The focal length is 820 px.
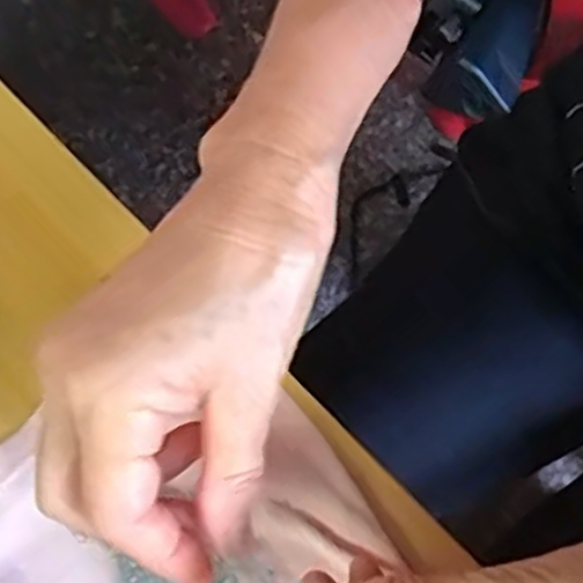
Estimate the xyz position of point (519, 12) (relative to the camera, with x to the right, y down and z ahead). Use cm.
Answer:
(8.3, -10.1, 28.5)

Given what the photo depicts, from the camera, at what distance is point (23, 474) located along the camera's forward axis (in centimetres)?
32.3

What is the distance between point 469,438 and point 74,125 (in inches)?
26.66

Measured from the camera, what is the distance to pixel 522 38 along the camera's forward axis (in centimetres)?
28.5

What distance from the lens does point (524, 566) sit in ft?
0.755

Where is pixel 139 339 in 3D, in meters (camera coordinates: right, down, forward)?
(-0.040, 0.013, 0.237)

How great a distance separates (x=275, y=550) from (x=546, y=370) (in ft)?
0.666

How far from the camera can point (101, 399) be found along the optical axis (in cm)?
23.7

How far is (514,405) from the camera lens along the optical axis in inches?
16.89

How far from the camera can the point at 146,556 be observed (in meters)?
0.258

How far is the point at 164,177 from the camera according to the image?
91.7 cm

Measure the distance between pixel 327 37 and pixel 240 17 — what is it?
743mm

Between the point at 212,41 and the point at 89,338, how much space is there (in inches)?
30.93

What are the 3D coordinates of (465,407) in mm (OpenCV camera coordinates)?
(94, 62, 424)

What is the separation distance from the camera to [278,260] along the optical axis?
0.246 m

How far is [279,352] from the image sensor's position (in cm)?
25.2
